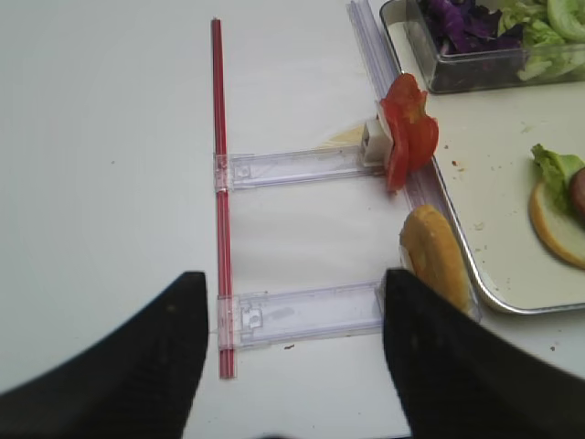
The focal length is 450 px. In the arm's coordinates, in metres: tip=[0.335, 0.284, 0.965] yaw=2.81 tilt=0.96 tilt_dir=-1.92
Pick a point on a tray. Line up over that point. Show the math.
Tray: at (490, 128)
Where the gripper would land: (286, 417)
Error right in the image ≈ 0.193 m
Error up in the image ≈ 0.243 m
Image right, in the arm's axes = (cos(yaw), sin(yaw)) = (cos(2.81), sin(2.81)) = (-0.946, 0.326)
Image up, in the arm's axes = (-sin(yaw), cos(yaw)) = (-0.326, -0.946)
Move = error right * image right + error up * image up = 0.193 * (-0.946, 0.326) + 0.243 * (-0.326, -0.946) = (-0.262, -0.167) m
Target = tip + move = (0.335, 0.284) + (-0.262, -0.167) = (0.073, 0.117) m
Distance to move = sqrt((-0.262)^2 + (-0.167)^2) = 0.311 m
Lined up before the move (within 0.02 m)? 0.311 >= 0.02, so no
